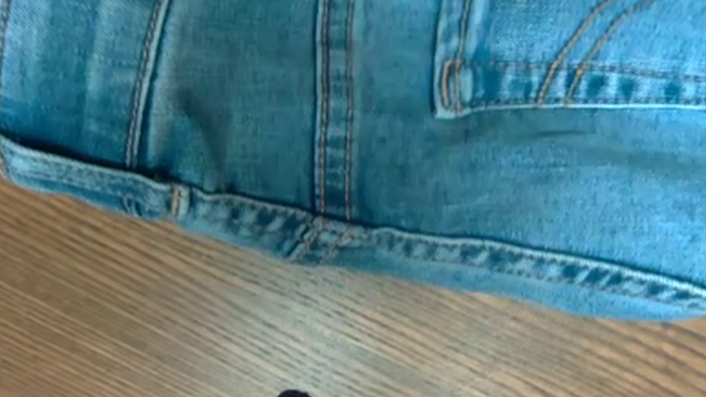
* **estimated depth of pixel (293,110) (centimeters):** 19
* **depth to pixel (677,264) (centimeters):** 18
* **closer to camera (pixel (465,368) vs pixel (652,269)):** pixel (652,269)
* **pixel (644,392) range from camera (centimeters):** 21
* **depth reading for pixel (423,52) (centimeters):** 18
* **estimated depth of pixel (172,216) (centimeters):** 21
